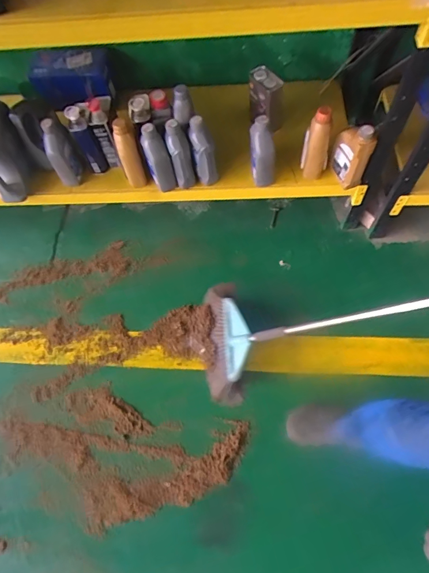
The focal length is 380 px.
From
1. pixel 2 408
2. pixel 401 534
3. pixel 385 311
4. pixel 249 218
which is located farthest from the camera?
pixel 249 218

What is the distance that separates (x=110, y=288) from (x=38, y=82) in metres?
0.775

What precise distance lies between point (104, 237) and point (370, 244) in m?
1.035

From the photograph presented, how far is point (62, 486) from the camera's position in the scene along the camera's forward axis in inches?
43.19

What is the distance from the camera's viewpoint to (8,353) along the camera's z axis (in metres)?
1.286

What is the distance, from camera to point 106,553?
100.6 centimetres

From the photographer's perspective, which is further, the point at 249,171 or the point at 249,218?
the point at 249,218

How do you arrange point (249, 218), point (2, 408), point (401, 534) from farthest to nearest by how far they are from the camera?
1. point (249, 218)
2. point (2, 408)
3. point (401, 534)

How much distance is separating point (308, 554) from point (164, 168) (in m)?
1.130

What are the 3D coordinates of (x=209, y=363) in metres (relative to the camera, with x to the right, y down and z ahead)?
(-0.016, 0.248, 1.218)

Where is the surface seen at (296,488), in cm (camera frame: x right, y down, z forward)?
(22.9, 56.3, 105.4)

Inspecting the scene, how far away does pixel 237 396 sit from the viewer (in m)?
1.181

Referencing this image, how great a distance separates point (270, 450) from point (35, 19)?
3.936 feet

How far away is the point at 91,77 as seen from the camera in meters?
1.378

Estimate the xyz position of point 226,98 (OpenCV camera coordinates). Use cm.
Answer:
(4.4, -69.4, 140.0)

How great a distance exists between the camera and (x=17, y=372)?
124.9 centimetres

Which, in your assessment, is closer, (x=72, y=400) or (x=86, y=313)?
(x=72, y=400)

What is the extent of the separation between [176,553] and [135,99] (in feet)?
3.999

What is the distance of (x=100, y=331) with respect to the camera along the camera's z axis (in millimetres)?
1295

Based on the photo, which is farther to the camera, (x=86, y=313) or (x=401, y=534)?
(x=86, y=313)

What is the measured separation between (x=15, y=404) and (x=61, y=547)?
1.437 feet

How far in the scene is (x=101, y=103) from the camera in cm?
113.3

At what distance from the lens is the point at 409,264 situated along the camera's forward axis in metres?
1.306
